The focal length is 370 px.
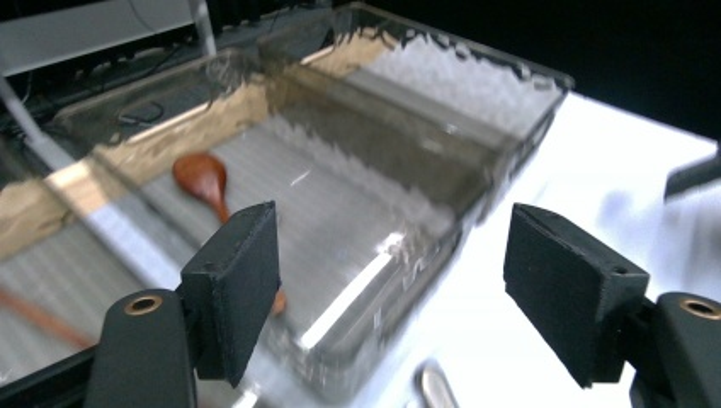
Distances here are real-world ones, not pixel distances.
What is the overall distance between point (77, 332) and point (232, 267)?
0.223 metres

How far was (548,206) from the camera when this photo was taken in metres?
0.328

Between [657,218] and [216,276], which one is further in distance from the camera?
[657,218]

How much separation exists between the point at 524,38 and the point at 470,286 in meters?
0.628

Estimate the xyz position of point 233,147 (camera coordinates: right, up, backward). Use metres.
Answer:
(-0.122, 0.055, -0.355)

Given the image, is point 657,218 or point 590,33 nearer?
point 657,218

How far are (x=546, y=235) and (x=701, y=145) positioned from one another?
0.475 metres

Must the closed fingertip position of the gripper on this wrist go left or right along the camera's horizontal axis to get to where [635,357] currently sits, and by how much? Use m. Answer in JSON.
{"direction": "right", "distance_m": 0.039}

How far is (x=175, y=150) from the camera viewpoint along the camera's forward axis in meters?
0.331

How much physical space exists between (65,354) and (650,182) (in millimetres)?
491

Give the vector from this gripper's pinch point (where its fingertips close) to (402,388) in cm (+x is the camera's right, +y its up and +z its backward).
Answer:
(1.5, -10.1, -10.2)

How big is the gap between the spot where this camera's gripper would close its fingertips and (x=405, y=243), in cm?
17.8

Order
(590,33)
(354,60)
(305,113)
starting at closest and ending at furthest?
(305,113), (354,60), (590,33)

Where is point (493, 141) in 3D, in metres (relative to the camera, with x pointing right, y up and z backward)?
(0.141, 0.066, -0.389)

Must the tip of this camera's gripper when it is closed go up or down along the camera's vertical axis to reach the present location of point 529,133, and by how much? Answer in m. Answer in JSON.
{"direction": "up", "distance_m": 0.060}

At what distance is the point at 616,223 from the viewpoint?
319mm

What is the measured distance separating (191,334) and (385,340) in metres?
0.160

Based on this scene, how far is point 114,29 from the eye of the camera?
1343mm

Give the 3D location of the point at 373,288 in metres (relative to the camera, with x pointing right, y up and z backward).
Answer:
(0.009, -0.059, -0.260)

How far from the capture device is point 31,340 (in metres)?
0.219

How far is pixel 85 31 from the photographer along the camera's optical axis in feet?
4.192

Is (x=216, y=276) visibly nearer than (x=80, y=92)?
Yes

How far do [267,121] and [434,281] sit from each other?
0.230 meters

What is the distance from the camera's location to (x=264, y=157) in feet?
1.139

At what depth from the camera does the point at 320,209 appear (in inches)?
12.06

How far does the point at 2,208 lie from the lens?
251 millimetres

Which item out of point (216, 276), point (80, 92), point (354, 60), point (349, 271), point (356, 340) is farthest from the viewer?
point (80, 92)
